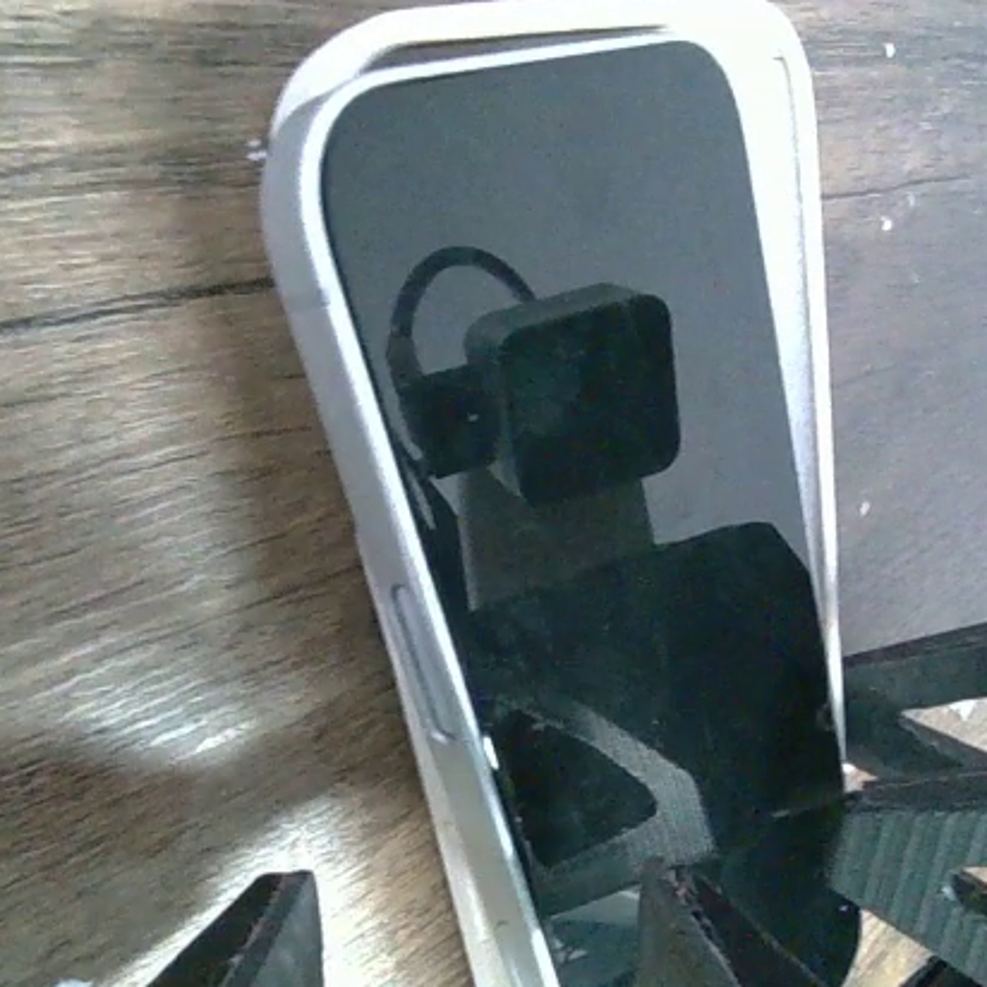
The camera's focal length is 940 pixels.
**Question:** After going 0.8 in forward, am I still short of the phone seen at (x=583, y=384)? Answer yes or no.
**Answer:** Yes.

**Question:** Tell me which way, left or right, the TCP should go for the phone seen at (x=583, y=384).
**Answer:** right

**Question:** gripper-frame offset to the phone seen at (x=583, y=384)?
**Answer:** 0.4 in right, 1.9 in up, 1.2 in forward.

